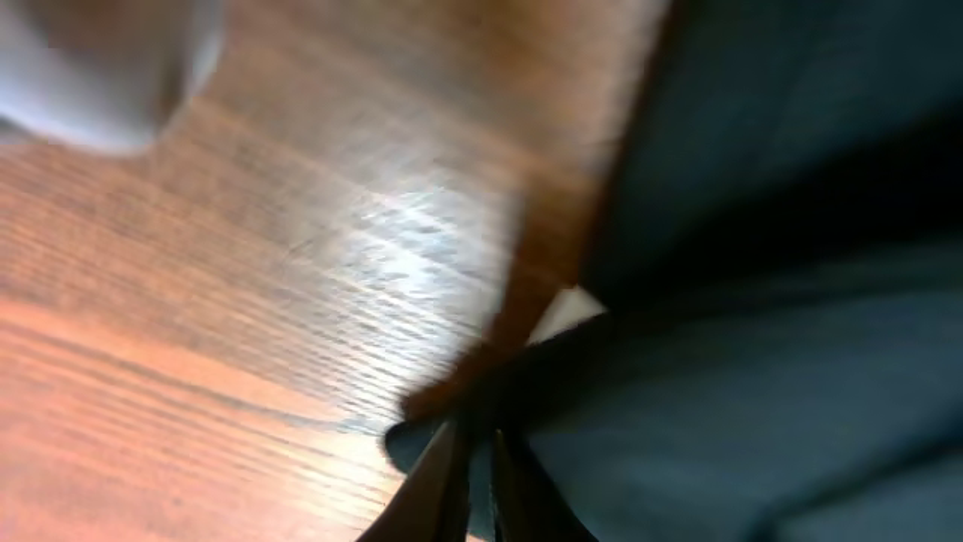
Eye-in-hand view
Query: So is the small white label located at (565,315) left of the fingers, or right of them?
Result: right
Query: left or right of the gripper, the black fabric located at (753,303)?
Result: right
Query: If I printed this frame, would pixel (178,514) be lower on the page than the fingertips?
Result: yes
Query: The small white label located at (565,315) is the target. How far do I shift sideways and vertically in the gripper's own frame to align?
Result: right: 17mm, up: 22mm
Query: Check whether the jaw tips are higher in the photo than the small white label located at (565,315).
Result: no
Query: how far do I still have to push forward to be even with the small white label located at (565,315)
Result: 13mm
